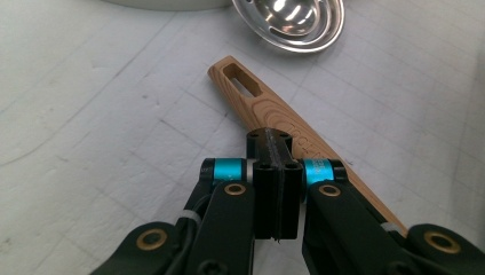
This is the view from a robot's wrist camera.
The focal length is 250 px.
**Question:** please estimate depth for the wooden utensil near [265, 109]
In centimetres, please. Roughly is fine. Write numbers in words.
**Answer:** Twelve centimetres

